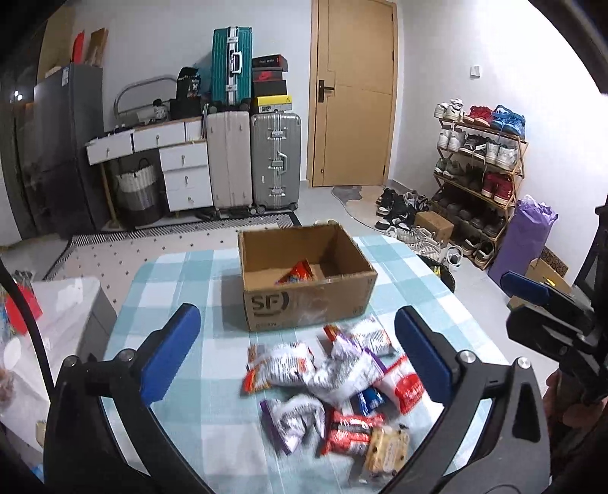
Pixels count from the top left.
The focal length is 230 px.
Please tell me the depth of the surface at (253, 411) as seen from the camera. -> 0.24 meters
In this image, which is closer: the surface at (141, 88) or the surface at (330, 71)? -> the surface at (141, 88)
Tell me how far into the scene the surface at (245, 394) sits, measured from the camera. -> 0.26 meters
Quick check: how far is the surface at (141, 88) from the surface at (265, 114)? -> 1.16 meters
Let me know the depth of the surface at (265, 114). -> 1.44 meters
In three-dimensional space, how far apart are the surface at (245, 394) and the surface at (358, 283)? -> 0.23 meters
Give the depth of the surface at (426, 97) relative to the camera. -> 1.70 meters
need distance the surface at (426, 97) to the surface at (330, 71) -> 0.95 meters
